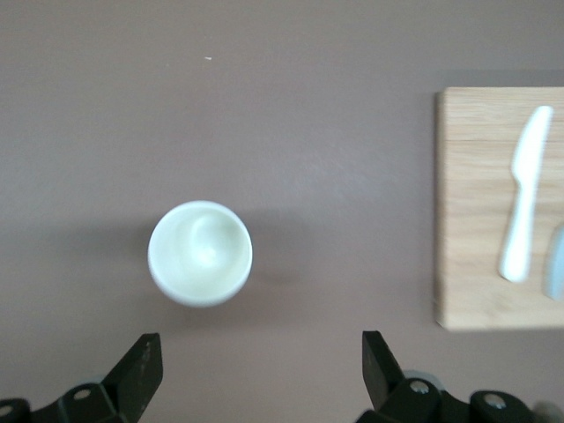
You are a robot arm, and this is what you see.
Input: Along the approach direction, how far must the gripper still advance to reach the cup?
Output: 152 mm
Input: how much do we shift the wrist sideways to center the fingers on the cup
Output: left: 64 mm
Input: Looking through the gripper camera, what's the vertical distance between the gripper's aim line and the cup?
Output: up: 11 mm
